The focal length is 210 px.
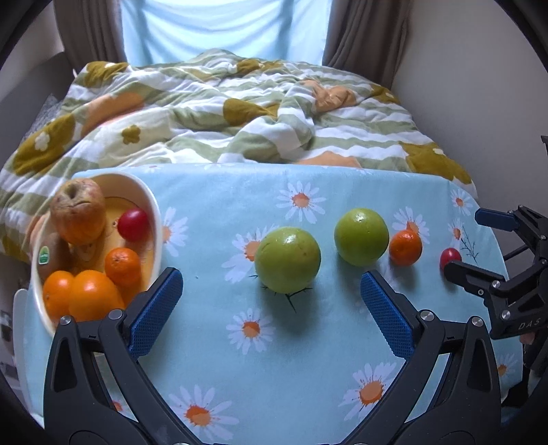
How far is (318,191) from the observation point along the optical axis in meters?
0.24

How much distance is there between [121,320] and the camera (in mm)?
58

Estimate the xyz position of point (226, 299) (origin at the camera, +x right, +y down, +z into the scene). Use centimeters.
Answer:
(-4.0, 7.7, 16.8)

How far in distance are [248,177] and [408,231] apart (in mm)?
188

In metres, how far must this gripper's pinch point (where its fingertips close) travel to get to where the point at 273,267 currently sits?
0.02

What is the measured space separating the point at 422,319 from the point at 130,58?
1.65 meters

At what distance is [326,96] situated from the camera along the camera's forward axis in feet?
2.21

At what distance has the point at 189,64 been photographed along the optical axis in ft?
2.64

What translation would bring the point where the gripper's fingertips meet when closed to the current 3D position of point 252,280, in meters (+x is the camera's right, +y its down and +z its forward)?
(-0.018, 0.028, 0.049)

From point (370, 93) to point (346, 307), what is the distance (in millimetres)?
942

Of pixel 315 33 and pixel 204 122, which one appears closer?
pixel 204 122

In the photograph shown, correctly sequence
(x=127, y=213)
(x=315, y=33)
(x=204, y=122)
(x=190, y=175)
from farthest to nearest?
(x=315, y=33) > (x=204, y=122) > (x=190, y=175) > (x=127, y=213)

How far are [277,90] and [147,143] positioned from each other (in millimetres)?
499

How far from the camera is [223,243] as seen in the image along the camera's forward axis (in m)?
0.20

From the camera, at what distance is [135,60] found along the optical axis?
91.9 centimetres

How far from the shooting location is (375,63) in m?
0.97

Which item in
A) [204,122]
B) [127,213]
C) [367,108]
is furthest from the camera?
[367,108]

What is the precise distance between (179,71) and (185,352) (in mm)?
889

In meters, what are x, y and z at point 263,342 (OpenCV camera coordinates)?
(-0.008, 0.110, 0.149)

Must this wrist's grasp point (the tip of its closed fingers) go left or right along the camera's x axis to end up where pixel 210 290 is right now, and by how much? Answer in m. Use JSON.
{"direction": "left", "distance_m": 0.054}

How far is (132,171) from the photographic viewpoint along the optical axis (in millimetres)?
238

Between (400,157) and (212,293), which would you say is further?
(400,157)

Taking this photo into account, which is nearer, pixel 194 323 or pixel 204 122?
pixel 194 323

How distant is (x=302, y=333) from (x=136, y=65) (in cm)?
164.9

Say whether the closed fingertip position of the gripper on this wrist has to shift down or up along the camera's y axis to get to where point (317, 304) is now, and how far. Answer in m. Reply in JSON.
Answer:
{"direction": "down", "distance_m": 0.050}

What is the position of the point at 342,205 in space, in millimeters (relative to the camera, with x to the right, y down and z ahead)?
(79, -4, 230)

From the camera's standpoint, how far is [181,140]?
52.1 centimetres
